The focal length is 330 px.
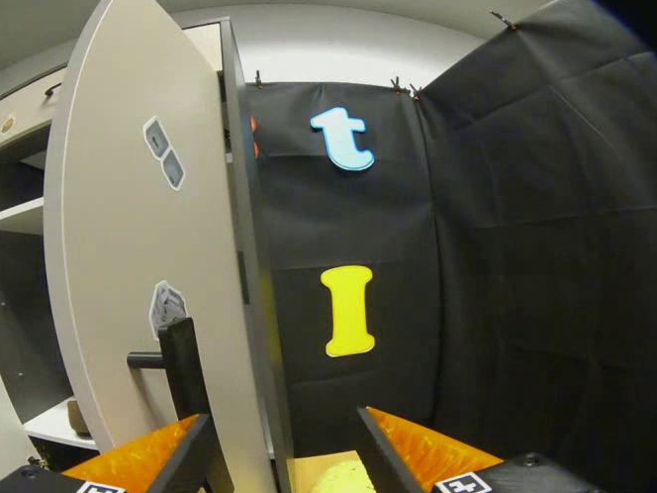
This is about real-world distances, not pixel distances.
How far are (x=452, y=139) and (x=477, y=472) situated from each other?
1102mm

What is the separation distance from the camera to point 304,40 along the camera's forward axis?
3.756 ft

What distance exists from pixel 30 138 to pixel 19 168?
15.9 cm

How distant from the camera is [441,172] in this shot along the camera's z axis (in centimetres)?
105.1

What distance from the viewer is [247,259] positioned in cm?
34.2

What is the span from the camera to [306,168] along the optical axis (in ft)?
3.353

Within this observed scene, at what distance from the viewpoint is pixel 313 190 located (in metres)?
1.018

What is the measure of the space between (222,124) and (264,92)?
0.828 m

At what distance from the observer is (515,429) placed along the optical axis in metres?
0.651

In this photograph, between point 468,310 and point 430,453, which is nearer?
point 430,453

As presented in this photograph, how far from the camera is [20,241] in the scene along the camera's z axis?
0.419 metres

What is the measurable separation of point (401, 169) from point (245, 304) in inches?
36.52

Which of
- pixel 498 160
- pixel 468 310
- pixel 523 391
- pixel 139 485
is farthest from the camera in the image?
pixel 468 310

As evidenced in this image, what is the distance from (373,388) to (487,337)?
1.439 feet

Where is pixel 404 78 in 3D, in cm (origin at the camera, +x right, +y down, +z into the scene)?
(37.0, -84.4, 120.6)

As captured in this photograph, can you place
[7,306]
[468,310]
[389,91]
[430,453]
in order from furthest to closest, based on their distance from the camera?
[389,91]
[468,310]
[7,306]
[430,453]

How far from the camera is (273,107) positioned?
3.370 ft

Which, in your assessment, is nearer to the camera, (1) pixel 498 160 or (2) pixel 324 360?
(1) pixel 498 160

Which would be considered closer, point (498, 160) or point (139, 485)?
point (139, 485)

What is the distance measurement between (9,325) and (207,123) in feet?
1.835

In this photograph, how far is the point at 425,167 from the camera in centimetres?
112.4

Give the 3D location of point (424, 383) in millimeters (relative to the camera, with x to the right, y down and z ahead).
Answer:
(378, 555, 1035)

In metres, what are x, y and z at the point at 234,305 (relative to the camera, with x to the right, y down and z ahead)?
(-0.092, 0.066, 0.299)
